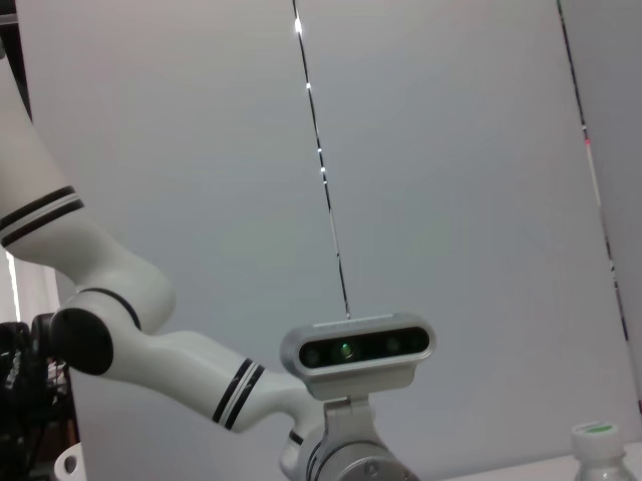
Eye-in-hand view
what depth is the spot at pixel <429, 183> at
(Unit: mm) 899 mm
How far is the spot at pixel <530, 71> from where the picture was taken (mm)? 914 mm
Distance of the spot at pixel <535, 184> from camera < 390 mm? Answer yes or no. No
